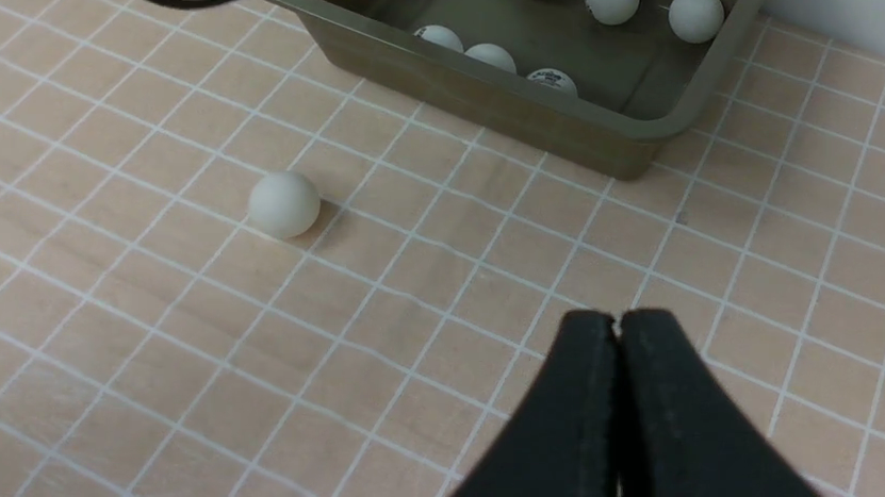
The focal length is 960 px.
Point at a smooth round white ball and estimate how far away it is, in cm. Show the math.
Position in the image: (282, 205)
Edge pixels: (252, 191), (317, 217)
Span in pixels = √((317 − 252)² + (217 − 191)²) = 70 px
True span ≈ 4.1 cm
Distance = focal length × true span ÷ span in pixels = 960 × 4.1 ÷ 70 = 56.2 cm
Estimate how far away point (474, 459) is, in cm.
51.2
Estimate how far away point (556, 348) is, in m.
0.10
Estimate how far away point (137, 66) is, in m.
0.68
